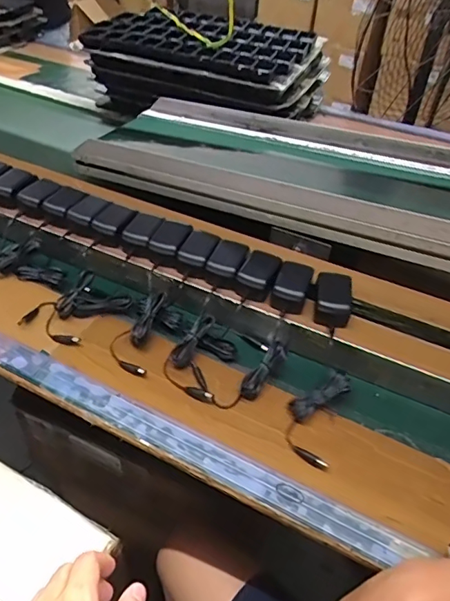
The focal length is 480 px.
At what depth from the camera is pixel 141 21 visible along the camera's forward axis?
105.8 centimetres

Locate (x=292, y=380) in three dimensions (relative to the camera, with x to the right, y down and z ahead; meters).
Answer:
(0.083, 0.099, 0.592)

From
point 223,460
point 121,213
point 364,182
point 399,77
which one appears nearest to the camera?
point 223,460

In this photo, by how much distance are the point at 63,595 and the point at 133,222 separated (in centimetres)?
46.3

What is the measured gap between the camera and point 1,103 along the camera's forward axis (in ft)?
3.702

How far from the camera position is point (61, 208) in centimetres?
67.7

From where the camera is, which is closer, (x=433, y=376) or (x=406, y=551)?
(x=406, y=551)

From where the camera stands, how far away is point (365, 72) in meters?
1.142

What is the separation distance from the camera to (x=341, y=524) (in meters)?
0.453

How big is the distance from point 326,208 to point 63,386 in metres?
0.402

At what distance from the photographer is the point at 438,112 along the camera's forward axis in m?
1.824

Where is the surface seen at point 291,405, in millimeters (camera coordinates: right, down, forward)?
(75, 119, 540)

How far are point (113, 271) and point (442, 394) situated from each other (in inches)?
17.40

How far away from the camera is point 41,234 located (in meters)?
0.688

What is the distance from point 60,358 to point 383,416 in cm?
38.5

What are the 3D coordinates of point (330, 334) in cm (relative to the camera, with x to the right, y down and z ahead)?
(12.4, 4.0, 56.1)

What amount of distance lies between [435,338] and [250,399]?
0.234 meters

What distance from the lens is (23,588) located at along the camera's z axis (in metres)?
0.474

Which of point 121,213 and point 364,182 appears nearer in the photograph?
point 121,213

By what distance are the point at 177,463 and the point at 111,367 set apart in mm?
147

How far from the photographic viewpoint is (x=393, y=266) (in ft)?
2.121

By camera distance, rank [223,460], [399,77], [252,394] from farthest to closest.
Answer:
[399,77]
[252,394]
[223,460]

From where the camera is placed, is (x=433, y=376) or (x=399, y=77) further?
(x=399, y=77)
